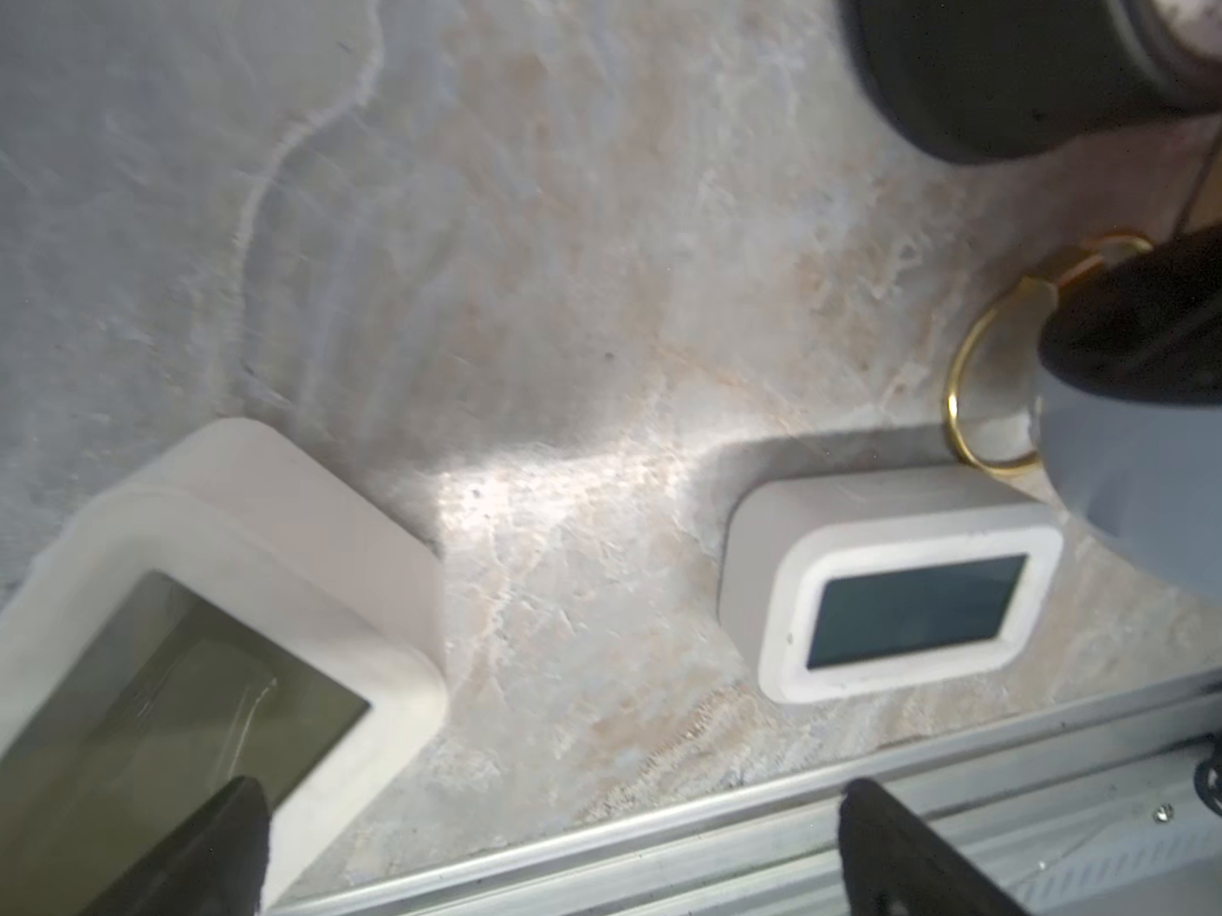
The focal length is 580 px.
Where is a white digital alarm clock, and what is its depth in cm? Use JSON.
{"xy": [886, 575], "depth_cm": 15.0}
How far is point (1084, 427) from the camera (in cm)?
12.9
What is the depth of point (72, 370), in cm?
12.2
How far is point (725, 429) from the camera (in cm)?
16.0
